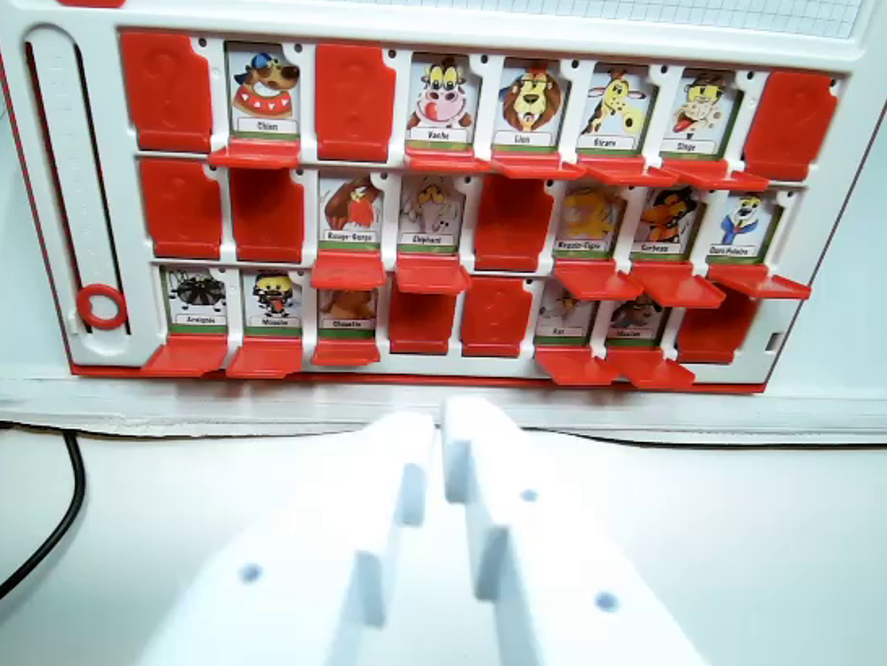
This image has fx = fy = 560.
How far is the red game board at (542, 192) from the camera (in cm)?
21.4
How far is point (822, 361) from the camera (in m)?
0.281
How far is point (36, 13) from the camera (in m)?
0.183
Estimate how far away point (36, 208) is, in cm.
21.4
